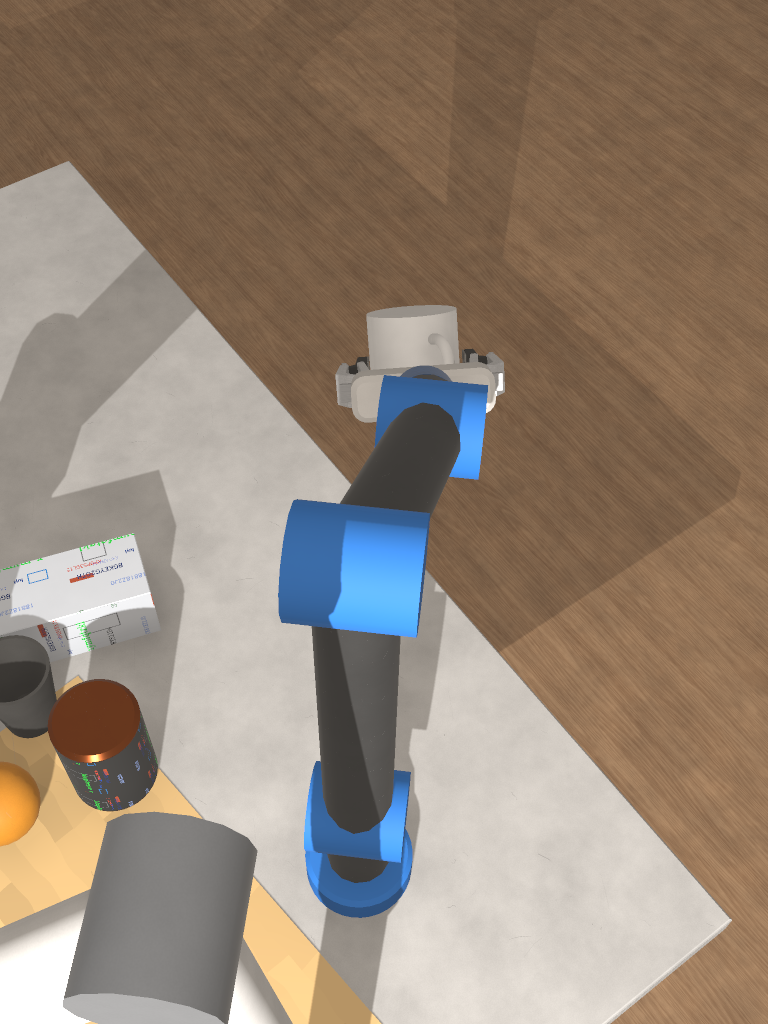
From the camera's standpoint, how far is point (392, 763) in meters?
0.828

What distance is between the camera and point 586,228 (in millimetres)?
2562

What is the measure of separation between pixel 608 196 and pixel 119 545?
181.6 cm

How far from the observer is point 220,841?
430mm

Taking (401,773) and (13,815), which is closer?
(401,773)

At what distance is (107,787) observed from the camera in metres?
0.998

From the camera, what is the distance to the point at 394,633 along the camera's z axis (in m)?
0.641

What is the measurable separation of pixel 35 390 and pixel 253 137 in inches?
62.03

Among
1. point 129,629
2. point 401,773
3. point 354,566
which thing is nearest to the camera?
point 354,566

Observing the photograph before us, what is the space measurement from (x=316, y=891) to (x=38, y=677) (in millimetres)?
317

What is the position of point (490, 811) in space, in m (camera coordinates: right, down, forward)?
(0.092, 0.260, 1.048)

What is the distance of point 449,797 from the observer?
1.055 metres

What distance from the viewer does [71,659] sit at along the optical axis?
1130 mm

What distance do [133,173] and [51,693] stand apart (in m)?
1.851

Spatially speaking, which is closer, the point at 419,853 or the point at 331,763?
the point at 331,763

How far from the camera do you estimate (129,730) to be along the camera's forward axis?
968 mm

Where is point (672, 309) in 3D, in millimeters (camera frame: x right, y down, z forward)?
(579, -406, 2425)
